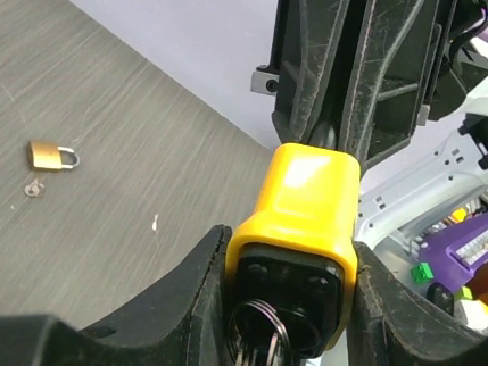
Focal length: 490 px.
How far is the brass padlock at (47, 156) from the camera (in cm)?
56.0
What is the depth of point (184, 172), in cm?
72.4
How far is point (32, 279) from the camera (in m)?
0.498
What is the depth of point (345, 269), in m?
0.112
